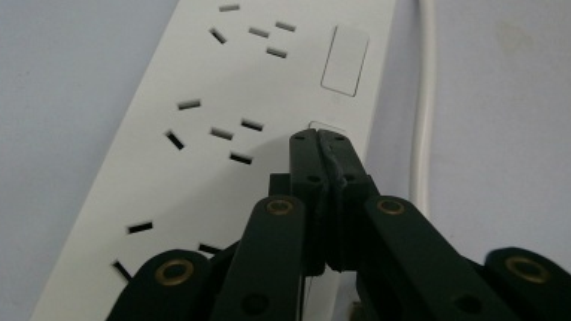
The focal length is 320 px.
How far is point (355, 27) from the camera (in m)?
0.13
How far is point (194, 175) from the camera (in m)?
0.11
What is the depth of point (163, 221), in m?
0.10
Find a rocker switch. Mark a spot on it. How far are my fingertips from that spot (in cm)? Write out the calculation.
Where the fingertips would meet: pixel (322, 161), depth: about 11.2 cm
Rocker switch: pixel (343, 60), depth: about 12.8 cm
Forward = object depth - fingertip depth = 12.8 - 11.2 = 1.6 cm
Right of the fingertips: about 1.0 cm
Down from the fingertips: about -3.9 cm
Total distance = sqrt(forward^2 + right^2 + down^2) = sqrt(1.6^2 + 1.0^2 + (-3.9)^2) = 4.3 cm
